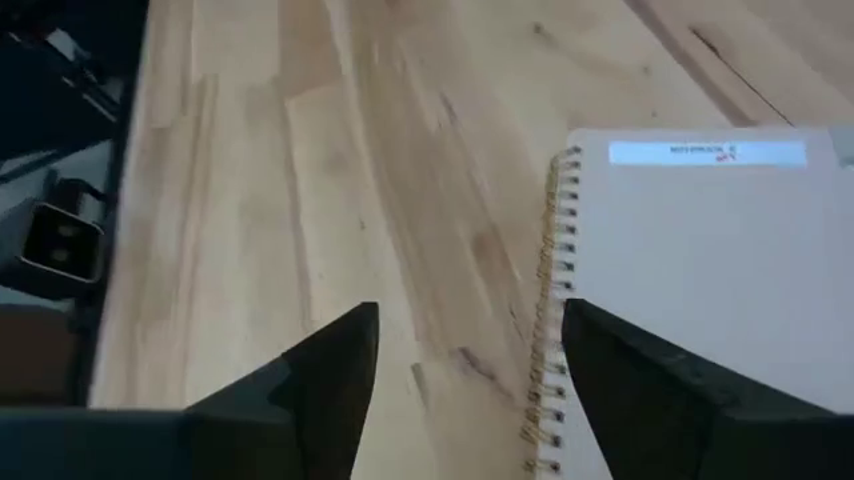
### If a gripper meant to grasp the rightmost of the spiral binding @ (543, 418) or the spiral notebook @ (698, 219) in the image slipped onto the other one, which did it end up grasping?
the spiral binding

### When the spiral binding @ (543, 418) is pulled away from the spiral notebook @ (698, 219), which side of the spiral binding @ (543, 418) goes first, left or right?
left

### If a horizontal line sweeps up the photo from its bottom edge, which would it touch first, the spiral notebook @ (698, 219) or the spiral binding @ (543, 418)?
the spiral binding

